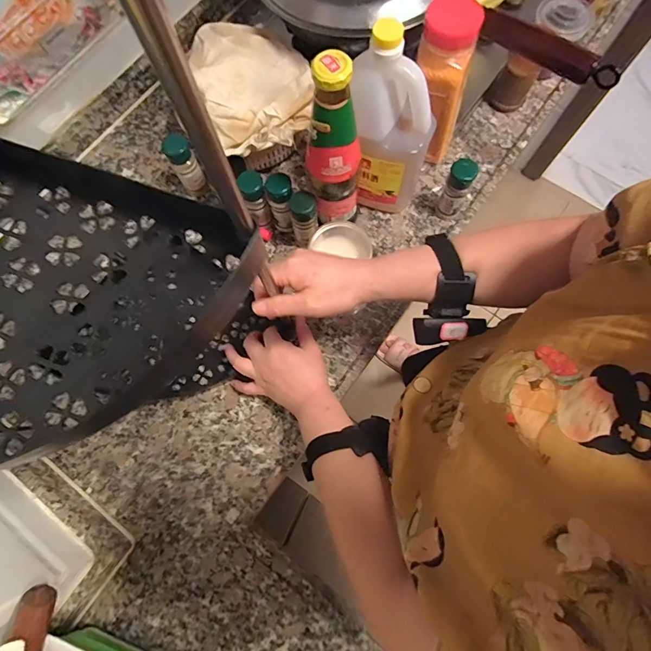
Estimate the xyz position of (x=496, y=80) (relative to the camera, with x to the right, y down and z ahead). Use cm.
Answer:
(30.3, -43.3, 69.0)

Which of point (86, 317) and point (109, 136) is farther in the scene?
point (109, 136)

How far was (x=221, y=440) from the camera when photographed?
0.53 metres

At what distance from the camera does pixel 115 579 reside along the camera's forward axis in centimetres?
49.4

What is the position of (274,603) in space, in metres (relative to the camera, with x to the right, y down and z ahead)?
(-0.063, 0.345, 0.483)

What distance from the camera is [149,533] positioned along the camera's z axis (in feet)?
1.66

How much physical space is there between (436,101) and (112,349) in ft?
1.67

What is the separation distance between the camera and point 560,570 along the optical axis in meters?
0.20

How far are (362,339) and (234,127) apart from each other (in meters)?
0.35

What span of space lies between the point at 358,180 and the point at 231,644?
0.62 metres

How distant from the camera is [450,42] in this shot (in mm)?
451

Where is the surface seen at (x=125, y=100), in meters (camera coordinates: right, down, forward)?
(-0.351, -0.394, 0.682)

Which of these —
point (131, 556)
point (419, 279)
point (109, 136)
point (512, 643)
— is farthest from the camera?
point (109, 136)

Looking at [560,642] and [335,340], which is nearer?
[560,642]

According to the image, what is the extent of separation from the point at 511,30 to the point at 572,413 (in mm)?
503

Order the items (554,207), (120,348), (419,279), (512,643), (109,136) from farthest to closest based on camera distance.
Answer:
(554,207)
(109,136)
(419,279)
(120,348)
(512,643)

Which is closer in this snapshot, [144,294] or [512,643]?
[512,643]

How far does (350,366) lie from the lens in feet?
1.82

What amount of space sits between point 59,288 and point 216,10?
70.9 cm

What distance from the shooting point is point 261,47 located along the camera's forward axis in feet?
1.92

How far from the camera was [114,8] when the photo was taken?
48.0cm

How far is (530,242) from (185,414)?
1.551ft

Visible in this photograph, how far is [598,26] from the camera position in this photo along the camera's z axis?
0.72m
